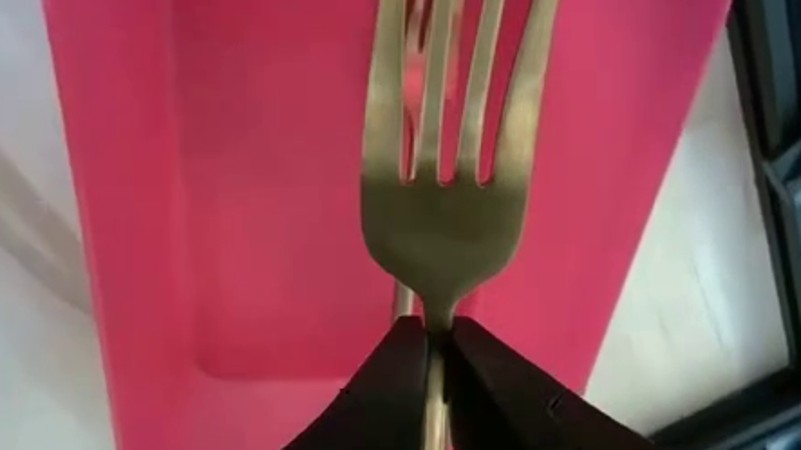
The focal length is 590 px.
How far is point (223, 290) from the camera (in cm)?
20.7
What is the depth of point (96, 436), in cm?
23.1
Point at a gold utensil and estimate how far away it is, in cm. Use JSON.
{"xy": [440, 230], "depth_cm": 9.5}
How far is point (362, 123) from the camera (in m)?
0.185
